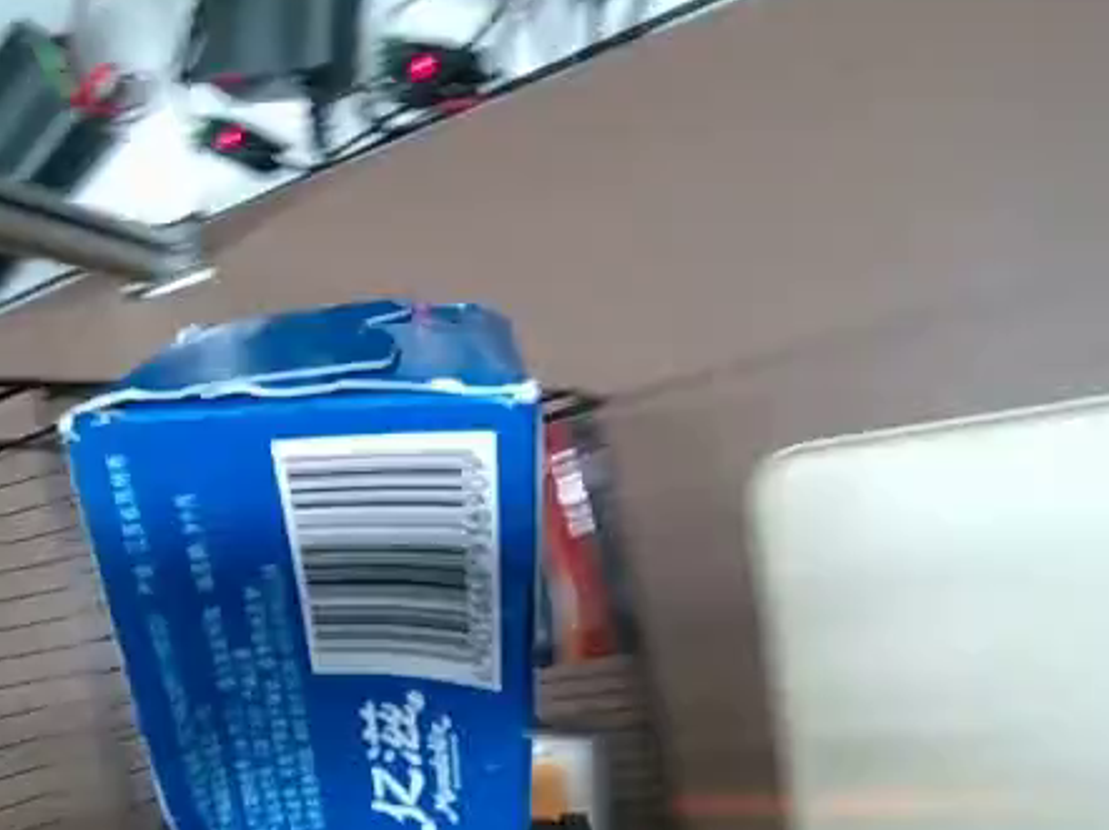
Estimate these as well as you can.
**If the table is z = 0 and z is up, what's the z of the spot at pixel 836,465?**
0 millimetres

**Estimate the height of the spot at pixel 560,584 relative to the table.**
62 millimetres

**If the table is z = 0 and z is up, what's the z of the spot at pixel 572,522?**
63 millimetres

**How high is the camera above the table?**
649 millimetres

